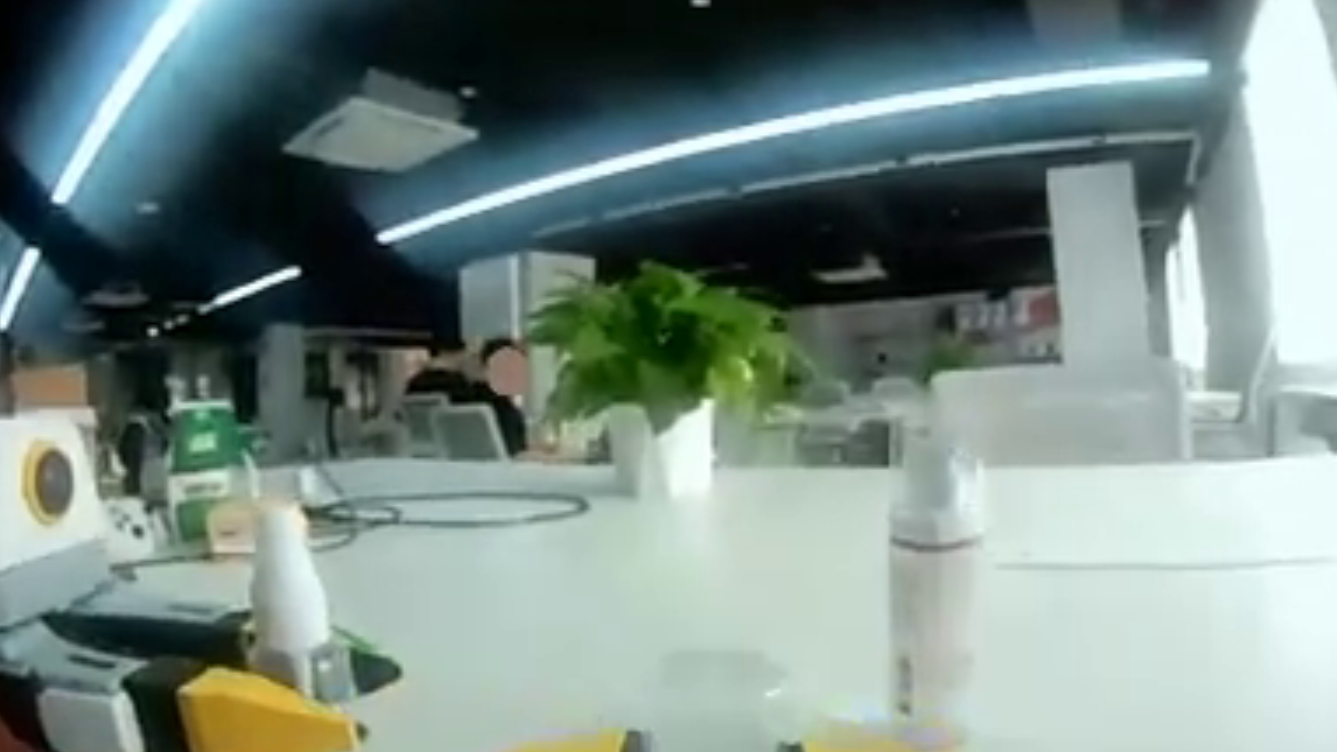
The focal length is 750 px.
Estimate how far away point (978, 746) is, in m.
0.246
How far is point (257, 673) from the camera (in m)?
0.166
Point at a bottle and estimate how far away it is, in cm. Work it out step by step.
Pixel: (939, 484)
Edges: (890, 587), (978, 587)
Apparent span = 978 − 890 = 88 px
True span ≈ 3.2 cm
Distance from the camera = focal length × true span ÷ apparent span = 750 × 3.2 ÷ 88 = 27.3 cm
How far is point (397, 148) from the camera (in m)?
3.822
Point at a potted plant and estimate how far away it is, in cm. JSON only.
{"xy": [659, 344], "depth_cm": 92.0}
